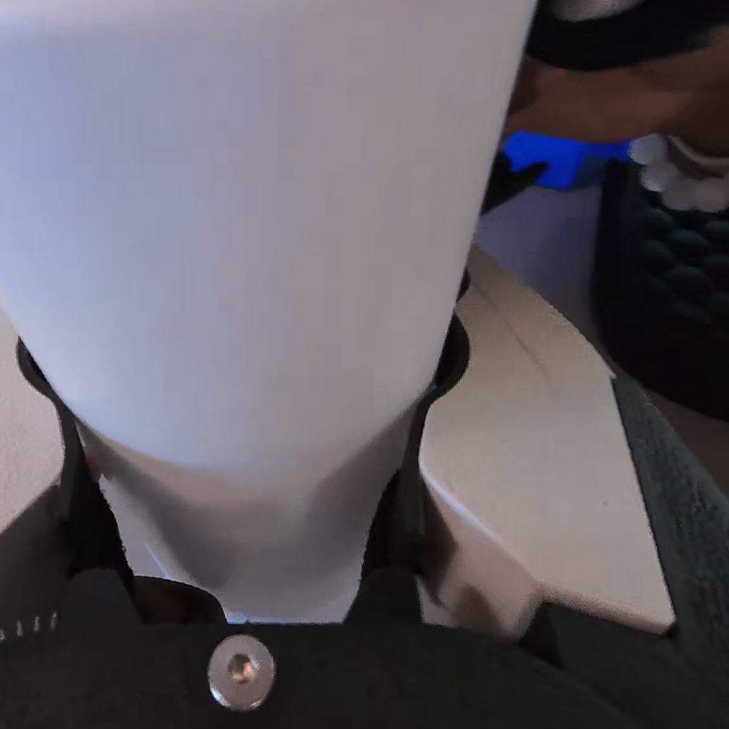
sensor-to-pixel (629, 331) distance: 0.24m
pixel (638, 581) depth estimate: 0.07m
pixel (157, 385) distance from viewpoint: 0.06m
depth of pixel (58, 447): 0.07m
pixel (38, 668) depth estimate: 0.05m
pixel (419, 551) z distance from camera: 0.08m
